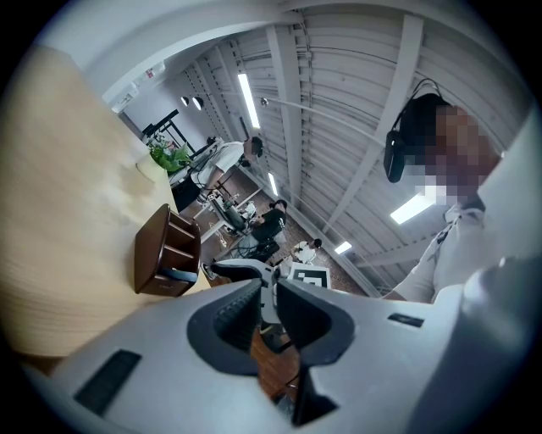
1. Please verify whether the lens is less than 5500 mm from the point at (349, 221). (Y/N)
Y
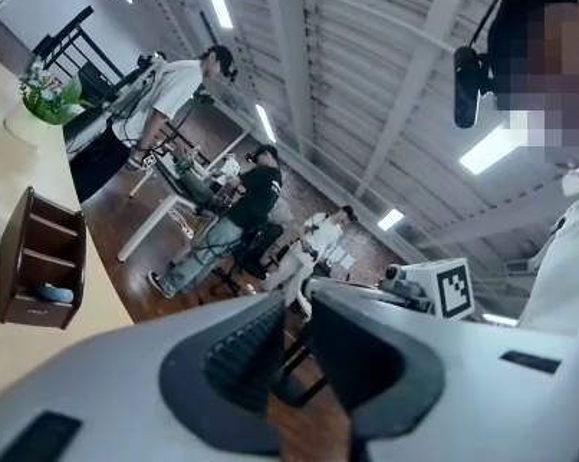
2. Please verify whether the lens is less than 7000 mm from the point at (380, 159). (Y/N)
Y
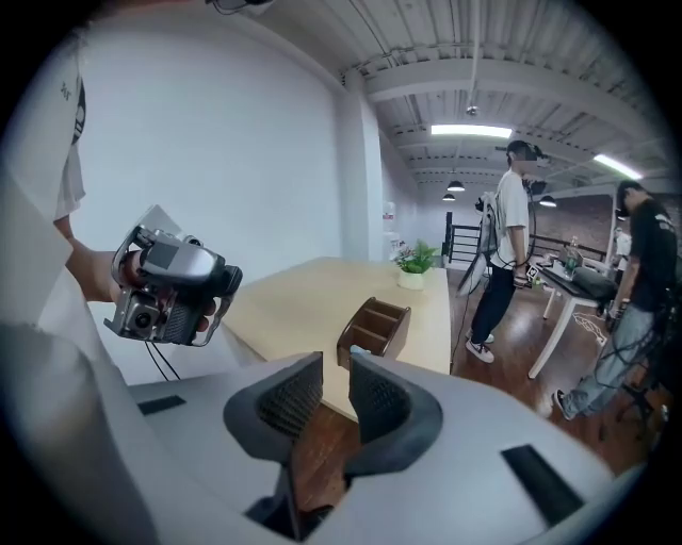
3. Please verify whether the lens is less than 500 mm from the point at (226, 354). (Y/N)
N
